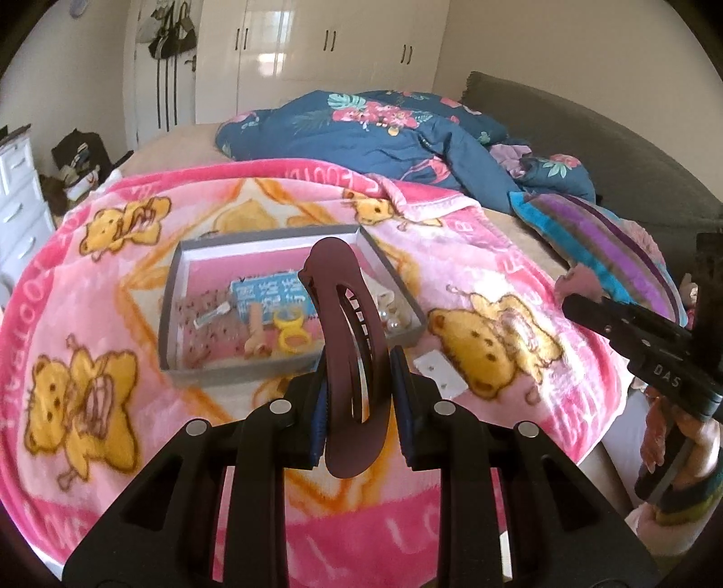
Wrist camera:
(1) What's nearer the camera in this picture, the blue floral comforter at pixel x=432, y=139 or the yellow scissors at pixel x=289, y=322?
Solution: The yellow scissors
